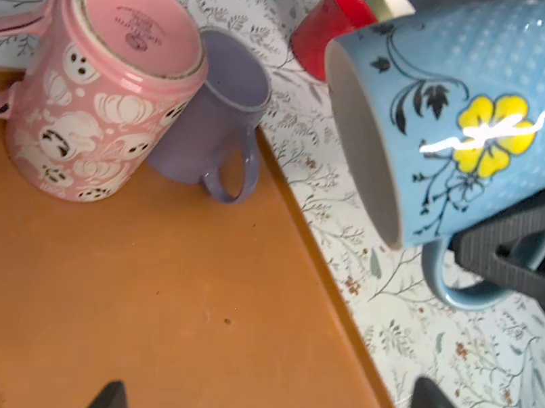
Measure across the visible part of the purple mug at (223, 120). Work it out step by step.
Physical size ≈ 10.4 cm
Edges: (196, 183), (253, 54)
Size in the image = √((253 − 196)² + (183 − 54)²) = 141 px
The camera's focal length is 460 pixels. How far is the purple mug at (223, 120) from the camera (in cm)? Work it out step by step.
Depth = focal length × physical size / size in the image = 460 × 10.4 / 141 = 33.9 cm
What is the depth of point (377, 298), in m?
0.452
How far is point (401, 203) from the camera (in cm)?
14.8
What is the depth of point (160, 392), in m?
0.274
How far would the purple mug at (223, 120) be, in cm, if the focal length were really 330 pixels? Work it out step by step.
Depth = focal length × physical size / size in the image = 330 × 10.4 / 141 = 24.3 cm
